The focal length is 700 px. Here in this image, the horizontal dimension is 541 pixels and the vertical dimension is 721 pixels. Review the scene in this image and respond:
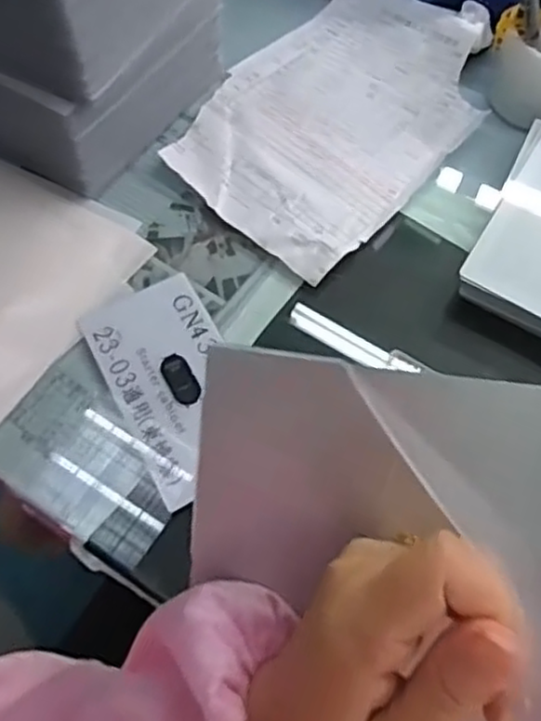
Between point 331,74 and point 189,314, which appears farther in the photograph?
point 331,74

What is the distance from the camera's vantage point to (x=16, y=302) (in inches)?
20.51

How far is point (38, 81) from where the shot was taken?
17.62 inches

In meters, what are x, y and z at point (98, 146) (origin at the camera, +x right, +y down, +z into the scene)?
(-0.126, -0.159, 0.507)

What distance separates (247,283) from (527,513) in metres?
0.270

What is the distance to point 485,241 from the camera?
1.605 ft

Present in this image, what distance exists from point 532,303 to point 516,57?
0.225m

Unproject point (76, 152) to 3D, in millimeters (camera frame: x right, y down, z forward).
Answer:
(-136, -149, 490)

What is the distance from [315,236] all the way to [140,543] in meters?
0.237

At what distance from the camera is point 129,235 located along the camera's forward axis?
528mm

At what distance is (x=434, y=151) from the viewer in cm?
55.3

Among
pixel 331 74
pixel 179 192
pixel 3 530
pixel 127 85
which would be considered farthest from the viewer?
pixel 3 530

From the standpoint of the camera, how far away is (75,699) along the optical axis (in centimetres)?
30.2

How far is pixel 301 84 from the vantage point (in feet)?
1.969

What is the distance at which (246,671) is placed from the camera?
28.4 centimetres

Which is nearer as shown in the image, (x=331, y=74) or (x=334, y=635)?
(x=334, y=635)

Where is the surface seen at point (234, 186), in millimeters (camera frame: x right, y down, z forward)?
(-28, -141, 546)

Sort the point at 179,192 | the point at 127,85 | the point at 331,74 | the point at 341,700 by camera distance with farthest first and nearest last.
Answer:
the point at 331,74, the point at 179,192, the point at 127,85, the point at 341,700

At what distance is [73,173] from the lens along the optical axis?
1.683 ft

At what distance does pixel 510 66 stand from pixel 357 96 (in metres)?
0.134

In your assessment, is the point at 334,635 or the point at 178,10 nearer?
the point at 334,635

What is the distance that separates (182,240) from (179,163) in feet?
0.225

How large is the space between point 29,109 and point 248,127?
18.0 cm
